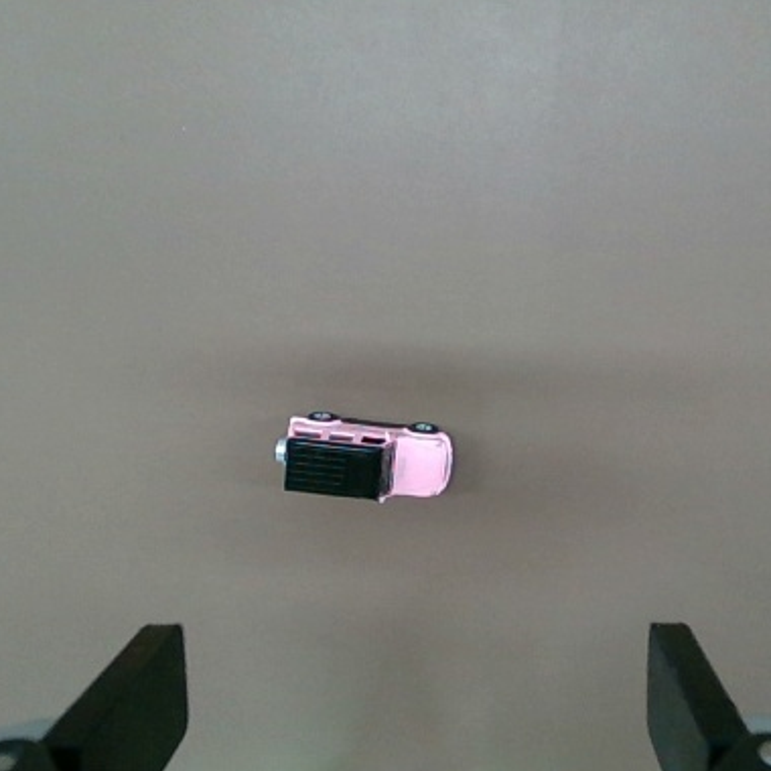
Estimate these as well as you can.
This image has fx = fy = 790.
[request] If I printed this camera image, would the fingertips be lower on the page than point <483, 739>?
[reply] No.
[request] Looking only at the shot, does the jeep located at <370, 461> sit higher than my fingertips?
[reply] Yes.
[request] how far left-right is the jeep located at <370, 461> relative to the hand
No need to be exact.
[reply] 6 centimetres left, roughly.
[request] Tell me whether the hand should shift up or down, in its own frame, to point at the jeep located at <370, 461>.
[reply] It's down.
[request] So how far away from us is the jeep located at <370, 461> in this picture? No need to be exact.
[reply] It's roughly 58 centimetres from the lens.
